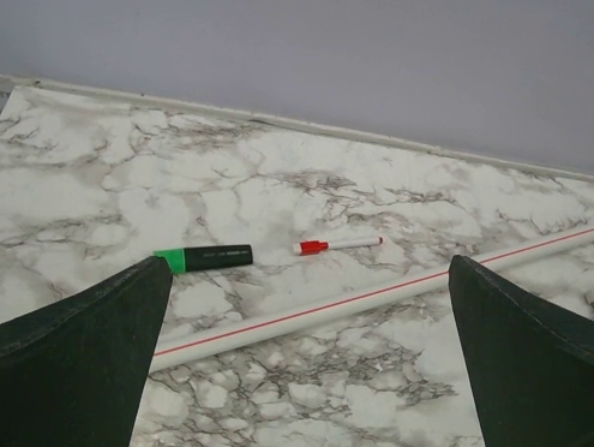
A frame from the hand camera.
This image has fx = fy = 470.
- depth check: the spot at <522, 144> vs the spot at <525, 386>, which is farther
- the spot at <522, 144>
- How far off is the spot at <64, 418> from whoever took this picture?
- about 9.7 cm
- I'd like to know the distance between the spot at <285, 332> and the spot at <522, 144>.
- about 44.6 cm
- Range to the spot at <285, 332>?
- about 48.6 cm
- Which has the larger distance to the camera, the spot at <407, 350> or the spot at <507, 325>?
- the spot at <407, 350>
- Give the depth of the spot at <448, 244> relative to the camera.
- about 59.3 cm
- How far would I have to move to get from the spot at <525, 386> to the spot at <448, 244> in a straight line?
- about 52.5 cm
